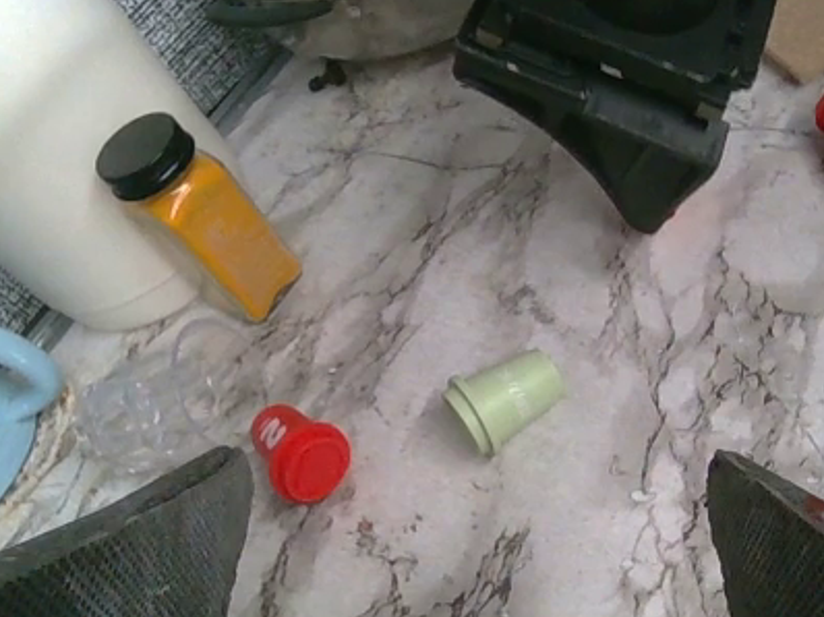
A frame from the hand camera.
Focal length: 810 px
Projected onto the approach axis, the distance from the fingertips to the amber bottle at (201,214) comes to 21.1 centimetres.
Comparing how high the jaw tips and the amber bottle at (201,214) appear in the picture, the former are lower.
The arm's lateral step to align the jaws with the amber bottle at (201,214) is 12.3 centimetres left.
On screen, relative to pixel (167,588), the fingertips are higher.
